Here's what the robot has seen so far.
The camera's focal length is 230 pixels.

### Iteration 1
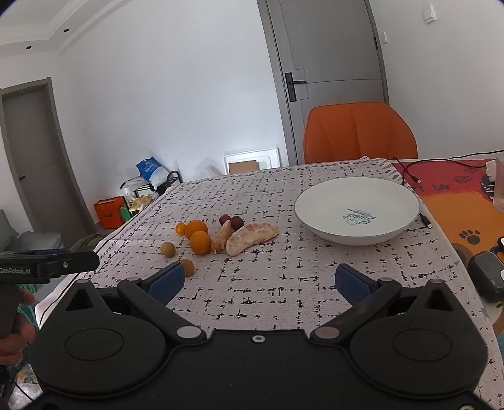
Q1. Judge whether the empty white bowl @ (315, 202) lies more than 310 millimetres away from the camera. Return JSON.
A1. {"value": true}

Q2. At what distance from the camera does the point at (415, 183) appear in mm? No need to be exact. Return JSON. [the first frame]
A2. {"value_mm": 451}

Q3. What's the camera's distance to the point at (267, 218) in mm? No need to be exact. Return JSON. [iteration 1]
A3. {"value_mm": 437}


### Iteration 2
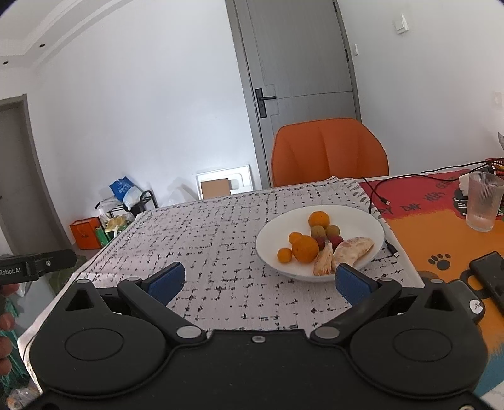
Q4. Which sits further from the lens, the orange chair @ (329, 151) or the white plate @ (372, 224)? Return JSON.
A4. {"value": "orange chair"}

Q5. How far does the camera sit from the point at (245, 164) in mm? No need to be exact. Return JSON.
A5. {"value_mm": 1904}

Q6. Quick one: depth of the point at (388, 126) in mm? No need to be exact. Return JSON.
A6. {"value_mm": 1244}

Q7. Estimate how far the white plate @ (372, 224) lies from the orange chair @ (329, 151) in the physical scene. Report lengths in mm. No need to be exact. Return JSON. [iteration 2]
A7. {"value_mm": 615}

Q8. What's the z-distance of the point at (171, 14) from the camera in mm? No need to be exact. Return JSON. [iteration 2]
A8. {"value_mm": 1370}

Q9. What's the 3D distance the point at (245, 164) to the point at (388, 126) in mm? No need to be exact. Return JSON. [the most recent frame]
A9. {"value_mm": 1137}

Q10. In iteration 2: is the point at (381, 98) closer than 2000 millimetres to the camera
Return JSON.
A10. {"value": true}

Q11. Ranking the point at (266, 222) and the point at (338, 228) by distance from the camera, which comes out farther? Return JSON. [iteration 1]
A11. {"value": "point at (266, 222)"}

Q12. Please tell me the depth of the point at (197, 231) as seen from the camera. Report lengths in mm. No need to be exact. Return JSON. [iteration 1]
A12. {"value_mm": 370}

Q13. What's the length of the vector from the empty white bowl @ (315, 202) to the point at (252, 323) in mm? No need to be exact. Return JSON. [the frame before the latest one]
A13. {"value_mm": 248}

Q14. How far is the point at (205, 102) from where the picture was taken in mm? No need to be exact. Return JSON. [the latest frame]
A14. {"value_mm": 1707}

